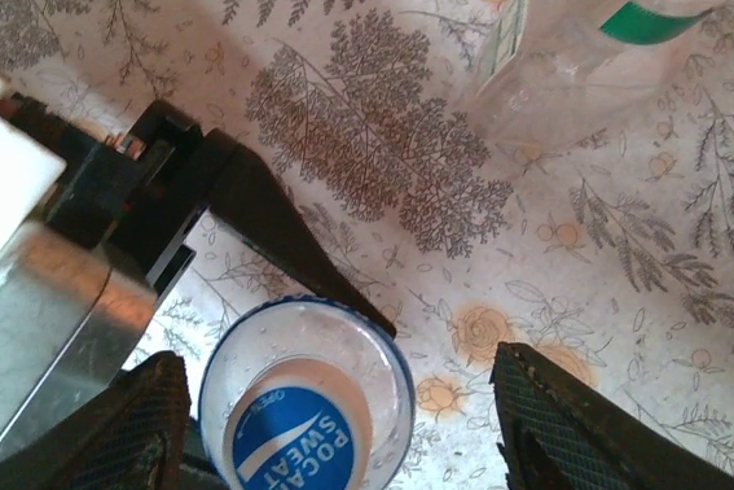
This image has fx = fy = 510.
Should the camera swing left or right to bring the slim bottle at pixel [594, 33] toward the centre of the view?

Right

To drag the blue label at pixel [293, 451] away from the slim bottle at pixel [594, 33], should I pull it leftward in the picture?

Yes

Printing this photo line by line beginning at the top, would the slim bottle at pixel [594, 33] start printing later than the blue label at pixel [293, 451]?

No

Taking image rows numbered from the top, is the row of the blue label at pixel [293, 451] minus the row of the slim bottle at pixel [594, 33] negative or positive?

Positive

